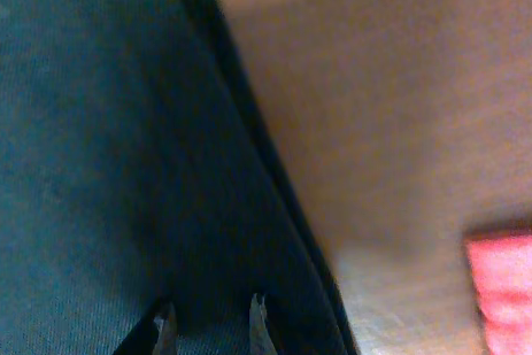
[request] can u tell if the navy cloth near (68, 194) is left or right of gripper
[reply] left
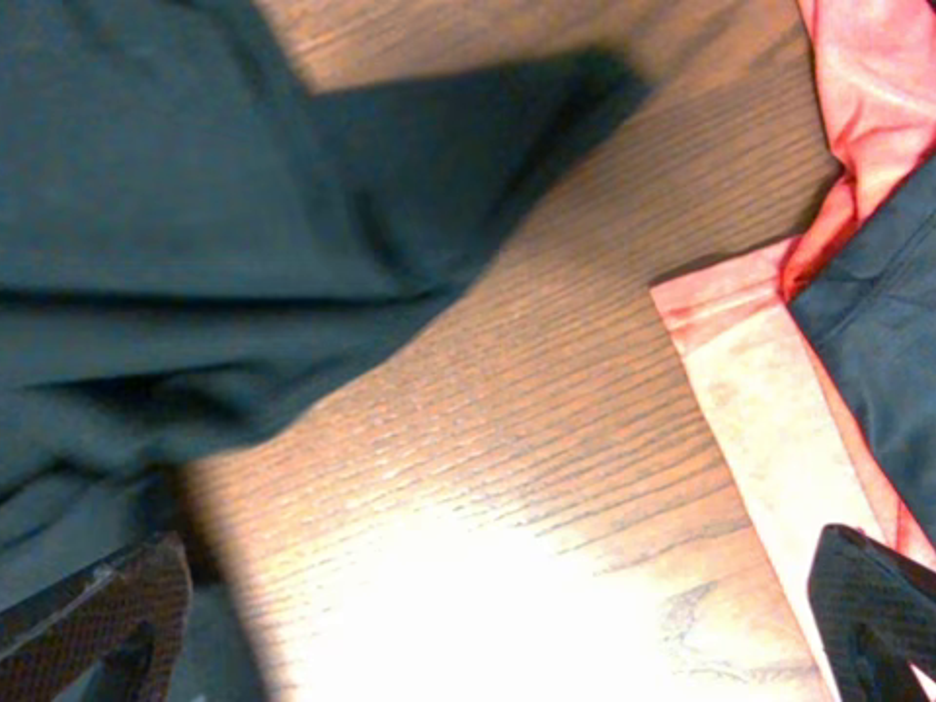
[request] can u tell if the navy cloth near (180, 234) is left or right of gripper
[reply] left
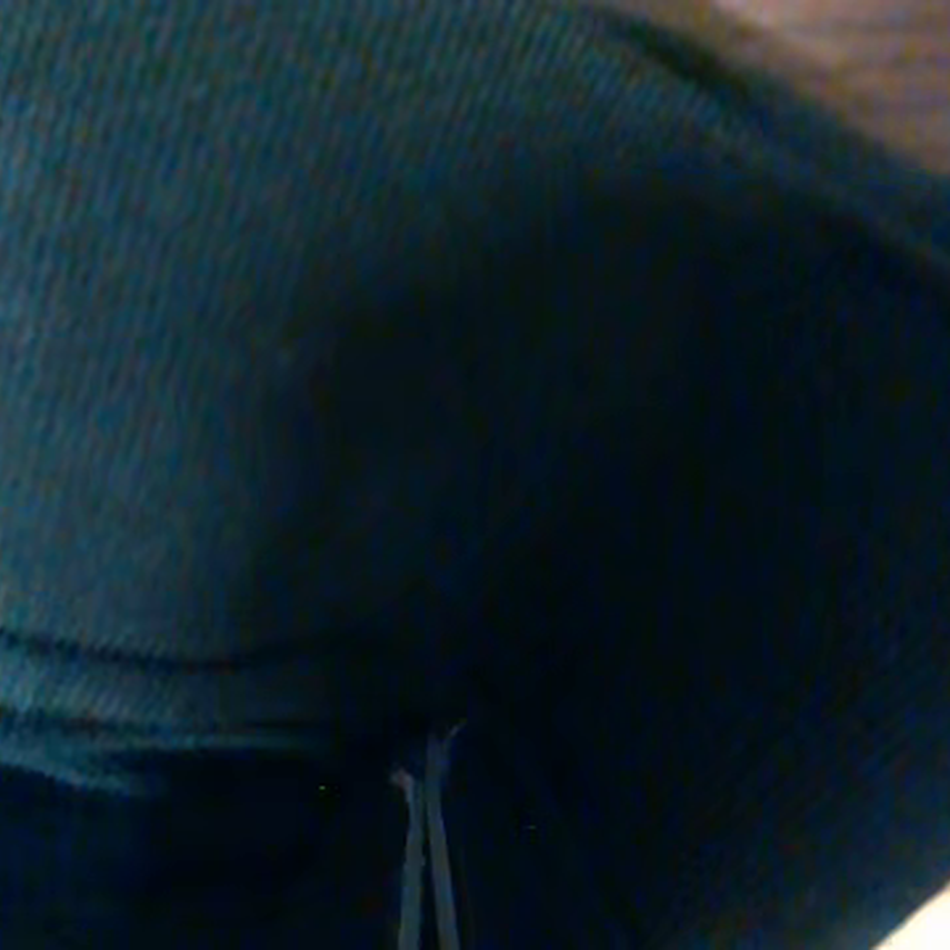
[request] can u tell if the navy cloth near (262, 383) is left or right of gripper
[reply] left
